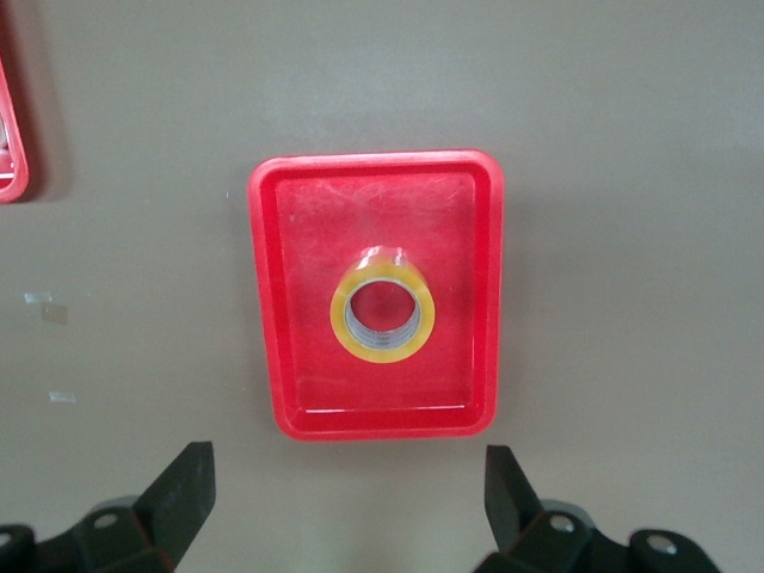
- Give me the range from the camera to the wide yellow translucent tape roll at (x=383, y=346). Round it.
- ~52 cm
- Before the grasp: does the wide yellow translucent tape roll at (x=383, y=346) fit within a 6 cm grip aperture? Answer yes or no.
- no
